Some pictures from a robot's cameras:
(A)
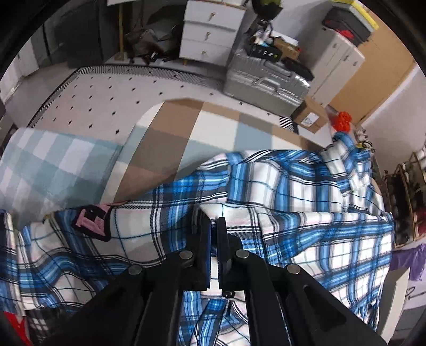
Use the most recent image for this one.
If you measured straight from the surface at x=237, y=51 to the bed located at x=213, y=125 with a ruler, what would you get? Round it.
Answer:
76 centimeters
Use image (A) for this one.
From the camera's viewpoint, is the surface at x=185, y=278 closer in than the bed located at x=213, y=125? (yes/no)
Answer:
Yes
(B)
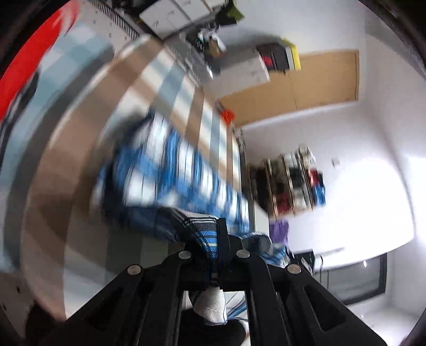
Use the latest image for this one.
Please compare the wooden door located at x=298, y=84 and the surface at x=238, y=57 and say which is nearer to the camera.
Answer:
The surface at x=238, y=57
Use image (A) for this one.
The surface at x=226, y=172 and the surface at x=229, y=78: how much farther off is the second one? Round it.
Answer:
64 centimeters
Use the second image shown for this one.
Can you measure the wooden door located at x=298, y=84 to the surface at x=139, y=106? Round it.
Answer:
219 centimeters
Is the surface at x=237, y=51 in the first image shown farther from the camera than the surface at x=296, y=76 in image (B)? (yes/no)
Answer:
No
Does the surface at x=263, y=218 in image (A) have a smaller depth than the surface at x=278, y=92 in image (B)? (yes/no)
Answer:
Yes
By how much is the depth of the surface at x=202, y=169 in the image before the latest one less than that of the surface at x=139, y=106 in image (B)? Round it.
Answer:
14 centimeters
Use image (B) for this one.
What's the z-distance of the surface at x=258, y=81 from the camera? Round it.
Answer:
131 centimeters
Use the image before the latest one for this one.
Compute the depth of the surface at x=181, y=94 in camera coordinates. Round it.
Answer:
86 centimeters
